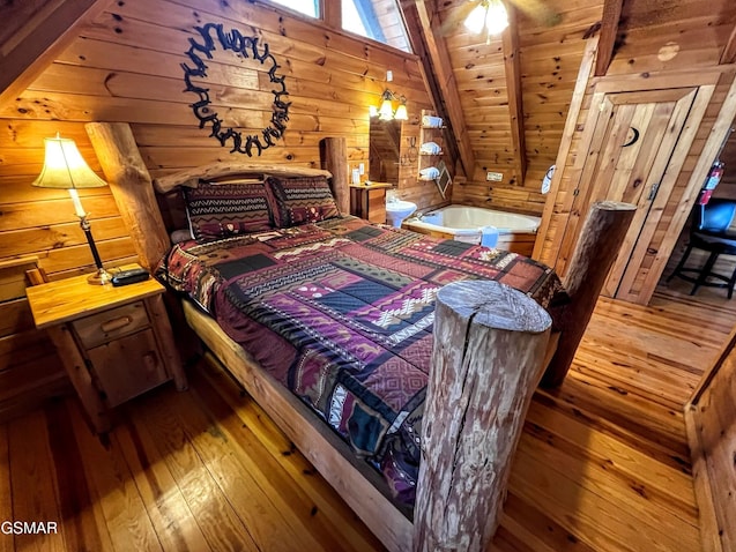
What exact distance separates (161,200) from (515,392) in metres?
2.20

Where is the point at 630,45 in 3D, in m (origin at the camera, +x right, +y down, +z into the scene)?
(2.05, -1.80, 2.31)

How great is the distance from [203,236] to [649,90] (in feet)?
11.3

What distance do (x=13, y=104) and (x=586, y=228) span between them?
2.67 m

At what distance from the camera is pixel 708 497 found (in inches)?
44.5

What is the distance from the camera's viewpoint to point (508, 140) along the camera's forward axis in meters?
3.72

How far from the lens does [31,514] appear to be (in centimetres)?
112

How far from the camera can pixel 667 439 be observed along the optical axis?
1432mm

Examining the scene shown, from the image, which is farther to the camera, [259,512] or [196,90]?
[196,90]

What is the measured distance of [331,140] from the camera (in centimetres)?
263

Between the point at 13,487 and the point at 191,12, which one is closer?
the point at 13,487

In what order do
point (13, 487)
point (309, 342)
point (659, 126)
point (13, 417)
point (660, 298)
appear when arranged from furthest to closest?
point (660, 298) > point (659, 126) > point (13, 417) > point (13, 487) > point (309, 342)

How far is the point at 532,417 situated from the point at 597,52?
2895 millimetres

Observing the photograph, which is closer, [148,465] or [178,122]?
[148,465]

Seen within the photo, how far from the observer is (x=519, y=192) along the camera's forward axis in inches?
163

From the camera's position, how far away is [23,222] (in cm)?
144

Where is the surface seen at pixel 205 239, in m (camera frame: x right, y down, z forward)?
(-1.01, -0.23, 1.83)

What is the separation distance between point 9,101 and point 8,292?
0.88m

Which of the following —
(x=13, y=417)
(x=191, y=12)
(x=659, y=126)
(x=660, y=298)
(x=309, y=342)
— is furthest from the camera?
(x=660, y=298)

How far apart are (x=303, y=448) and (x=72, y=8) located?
1.79 meters

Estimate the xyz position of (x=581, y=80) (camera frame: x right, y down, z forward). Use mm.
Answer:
(1891, -1734, 2611)

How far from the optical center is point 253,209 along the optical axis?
2.02m

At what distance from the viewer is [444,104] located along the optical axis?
3.74 metres
